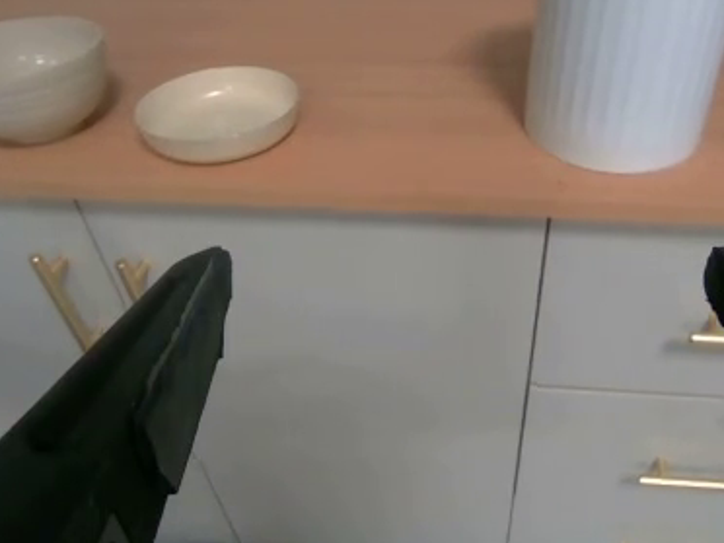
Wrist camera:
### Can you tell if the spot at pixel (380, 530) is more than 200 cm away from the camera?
no

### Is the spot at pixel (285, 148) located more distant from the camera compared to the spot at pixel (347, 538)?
no

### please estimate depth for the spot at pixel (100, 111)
58.2 cm

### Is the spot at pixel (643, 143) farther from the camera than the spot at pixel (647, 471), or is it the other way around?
the spot at pixel (647, 471)

